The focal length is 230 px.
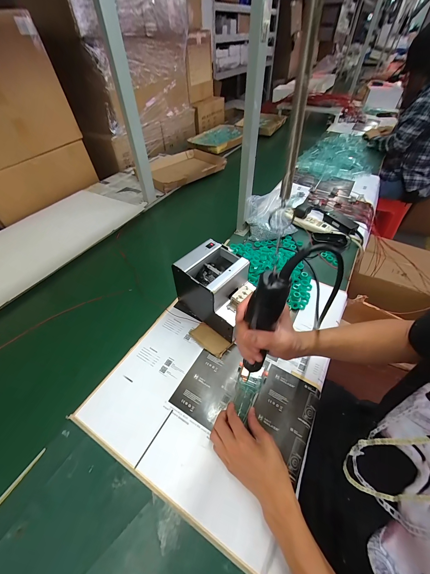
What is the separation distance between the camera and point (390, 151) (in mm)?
1327

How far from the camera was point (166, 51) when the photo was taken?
4.171 feet

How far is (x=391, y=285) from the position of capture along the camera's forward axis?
890 millimetres

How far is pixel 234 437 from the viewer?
1.252 ft

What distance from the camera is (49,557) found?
13.08 inches

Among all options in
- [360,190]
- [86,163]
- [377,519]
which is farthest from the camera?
[86,163]

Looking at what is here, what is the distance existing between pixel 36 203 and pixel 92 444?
115.3 centimetres

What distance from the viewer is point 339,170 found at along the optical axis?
1176 millimetres

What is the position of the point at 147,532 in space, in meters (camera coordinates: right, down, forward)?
(-0.101, 0.369, 0.346)

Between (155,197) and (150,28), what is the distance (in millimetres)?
884

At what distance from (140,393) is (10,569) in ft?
0.874

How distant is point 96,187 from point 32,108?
13.59 inches

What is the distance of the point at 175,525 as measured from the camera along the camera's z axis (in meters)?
0.352

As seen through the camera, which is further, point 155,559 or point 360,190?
point 360,190

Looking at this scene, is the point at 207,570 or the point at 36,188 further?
the point at 36,188

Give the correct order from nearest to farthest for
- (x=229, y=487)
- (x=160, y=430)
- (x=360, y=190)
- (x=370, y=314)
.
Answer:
1. (x=229, y=487)
2. (x=160, y=430)
3. (x=370, y=314)
4. (x=360, y=190)

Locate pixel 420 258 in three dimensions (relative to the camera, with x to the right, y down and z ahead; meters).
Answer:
(1.098, -0.154, 1.231)

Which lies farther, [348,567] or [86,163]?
[86,163]

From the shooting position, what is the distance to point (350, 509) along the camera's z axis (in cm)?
34.4

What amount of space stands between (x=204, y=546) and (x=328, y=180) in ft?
4.324

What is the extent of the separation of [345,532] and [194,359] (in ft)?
1.176

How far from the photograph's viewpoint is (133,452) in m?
0.410

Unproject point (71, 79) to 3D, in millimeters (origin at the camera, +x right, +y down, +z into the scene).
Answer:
(-667, -965, 1074)
